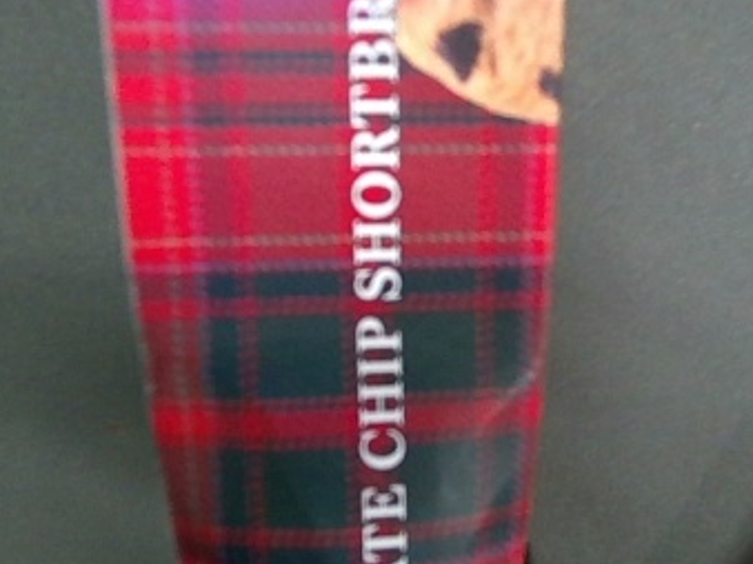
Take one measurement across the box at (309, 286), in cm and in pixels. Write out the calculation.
True size ≈ 3.6 cm
Edges: (134, 286), (549, 286)
Size in pixels = 549 - 134 = 415 px
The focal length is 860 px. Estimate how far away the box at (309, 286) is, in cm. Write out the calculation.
Depth = focal length * true size / size in pixels = 860 * 3.6 / 415 = 7.5 cm
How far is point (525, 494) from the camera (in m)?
0.09
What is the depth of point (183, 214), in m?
0.07
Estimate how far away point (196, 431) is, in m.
0.08
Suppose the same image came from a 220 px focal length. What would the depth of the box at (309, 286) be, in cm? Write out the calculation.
Depth = focal length * true size / size in pixels = 220 * 3.6 / 415 = 1.9 cm
